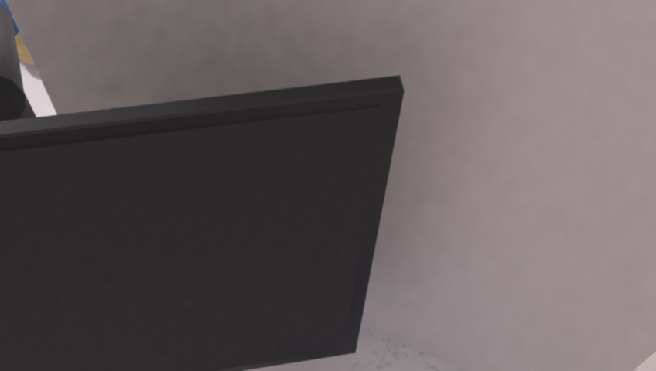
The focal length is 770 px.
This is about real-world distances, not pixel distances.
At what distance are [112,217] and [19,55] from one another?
533 mm

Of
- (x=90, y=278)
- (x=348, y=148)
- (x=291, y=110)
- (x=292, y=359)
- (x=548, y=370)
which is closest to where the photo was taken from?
(x=291, y=110)

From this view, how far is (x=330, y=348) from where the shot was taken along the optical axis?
1.793ft

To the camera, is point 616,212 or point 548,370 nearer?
point 616,212

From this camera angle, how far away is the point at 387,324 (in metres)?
0.652

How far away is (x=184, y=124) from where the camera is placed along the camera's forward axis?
0.972ft

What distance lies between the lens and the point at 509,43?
0.340 metres

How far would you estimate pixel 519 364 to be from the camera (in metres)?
0.610

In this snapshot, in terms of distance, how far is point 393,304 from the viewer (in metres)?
0.615

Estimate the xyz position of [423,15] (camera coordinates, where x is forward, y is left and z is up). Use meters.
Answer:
(0.347, -0.043, 0.077)

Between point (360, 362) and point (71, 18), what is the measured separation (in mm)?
373

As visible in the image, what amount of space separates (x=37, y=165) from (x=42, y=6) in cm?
20.3

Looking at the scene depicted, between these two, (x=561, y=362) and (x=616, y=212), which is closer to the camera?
(x=616, y=212)

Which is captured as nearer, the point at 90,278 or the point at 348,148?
the point at 348,148

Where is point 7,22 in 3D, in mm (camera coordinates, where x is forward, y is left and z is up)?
(610, 256, 130)

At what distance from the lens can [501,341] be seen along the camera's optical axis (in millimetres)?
589

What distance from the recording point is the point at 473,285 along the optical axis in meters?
0.535

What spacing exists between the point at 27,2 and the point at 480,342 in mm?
410

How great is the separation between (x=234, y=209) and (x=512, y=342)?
311mm

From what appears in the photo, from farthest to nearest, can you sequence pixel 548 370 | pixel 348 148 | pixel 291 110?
pixel 548 370 > pixel 348 148 > pixel 291 110

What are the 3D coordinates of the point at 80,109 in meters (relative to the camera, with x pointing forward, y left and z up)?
(0.558, 0.181, 0.056)

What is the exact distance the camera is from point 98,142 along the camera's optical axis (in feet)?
0.970

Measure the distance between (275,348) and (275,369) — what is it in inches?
5.54
